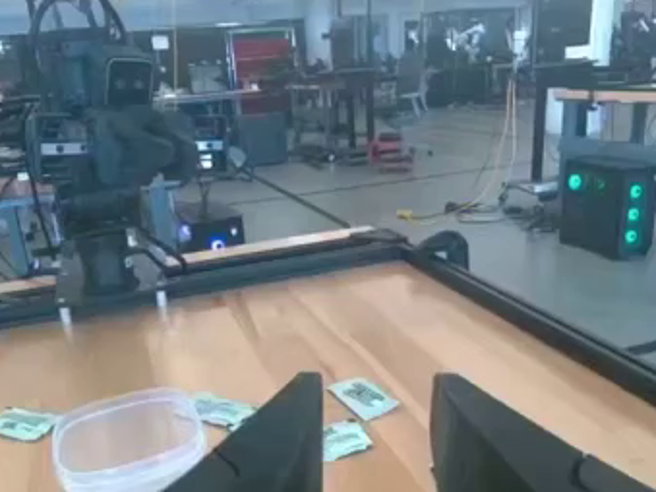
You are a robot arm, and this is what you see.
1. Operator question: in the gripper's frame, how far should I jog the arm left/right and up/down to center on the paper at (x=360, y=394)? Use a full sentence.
To center the paper at (x=360, y=394) on the tool axis, the gripper moves 0.9 in to the right and 7.1 in down.
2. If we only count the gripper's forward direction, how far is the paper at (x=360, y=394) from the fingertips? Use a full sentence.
Along where the gripper points, the separation between its tips and the paper at (x=360, y=394) is 13.6 in.
